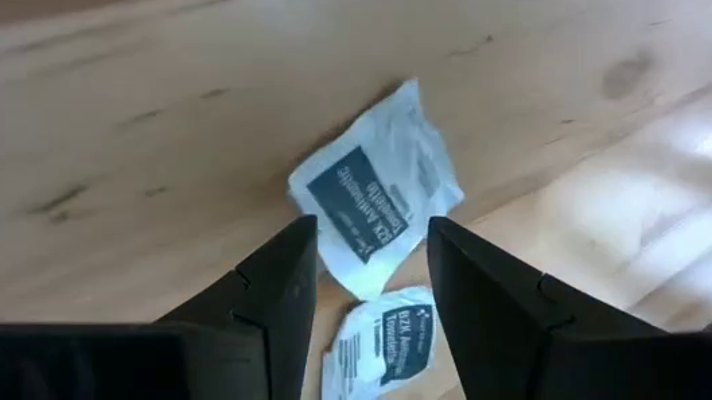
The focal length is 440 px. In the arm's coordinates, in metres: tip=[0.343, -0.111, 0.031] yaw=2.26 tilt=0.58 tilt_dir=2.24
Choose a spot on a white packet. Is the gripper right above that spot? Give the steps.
White packet: pixel (380, 353)
Going straight down, the gripper lands at: (325, 205)
Error right in the image ≈ 0.022 m
Error up in the image ≈ -0.065 m
Image right, in the arm's axes = (cos(yaw), sin(yaw)) = (cos(2.26), sin(2.26)) = (-0.636, 0.772)
Image up, in the arm's axes = (-sin(yaw), cos(yaw)) = (-0.772, -0.636)
Move = error right × image right + error up × image up = 0.022 × (-0.636, 0.772) + (-0.065) × (-0.772, -0.636) = (0.036, 0.058) m
Target = tip + move = (0.343, -0.111) + (0.036, 0.058) = (0.379, -0.053) m
Length of the move = √(0.036² + 0.058²) = 0.068 m
Lined up (within 0.02 m)? 0.068 ≥ 0.02, so no
